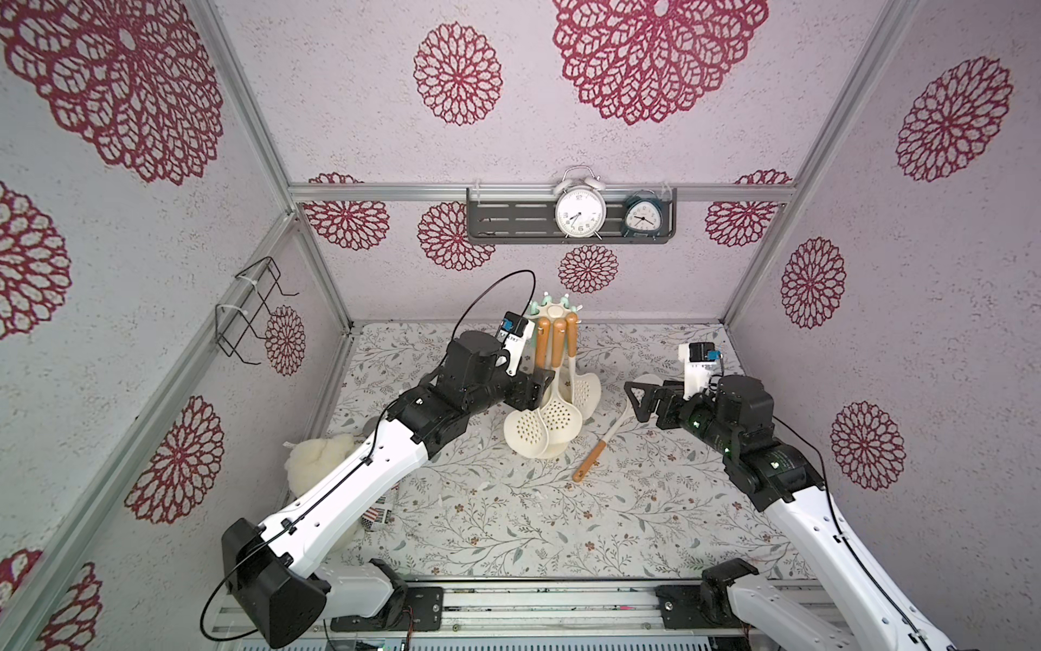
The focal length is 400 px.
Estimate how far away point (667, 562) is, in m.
0.809
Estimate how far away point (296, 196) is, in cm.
94.0
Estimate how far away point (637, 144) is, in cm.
88.2
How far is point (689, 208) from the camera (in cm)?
99.7
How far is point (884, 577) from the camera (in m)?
0.426
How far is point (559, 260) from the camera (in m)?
1.119
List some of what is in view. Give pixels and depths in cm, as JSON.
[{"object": "white alarm clock", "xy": [581, 208], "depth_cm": 88.9}, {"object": "dark green alarm clock", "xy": [644, 217], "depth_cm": 91.5}]
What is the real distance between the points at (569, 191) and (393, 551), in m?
0.853
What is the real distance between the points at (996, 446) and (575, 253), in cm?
85.9
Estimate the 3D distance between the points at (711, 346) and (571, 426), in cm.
36.0
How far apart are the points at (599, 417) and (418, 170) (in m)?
0.733
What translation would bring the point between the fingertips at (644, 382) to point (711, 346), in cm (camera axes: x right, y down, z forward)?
7.0, -6.1, -10.8
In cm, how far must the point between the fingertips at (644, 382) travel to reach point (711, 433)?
16.8
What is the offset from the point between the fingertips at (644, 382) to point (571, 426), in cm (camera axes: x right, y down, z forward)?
-11.2, 10.6, 15.4
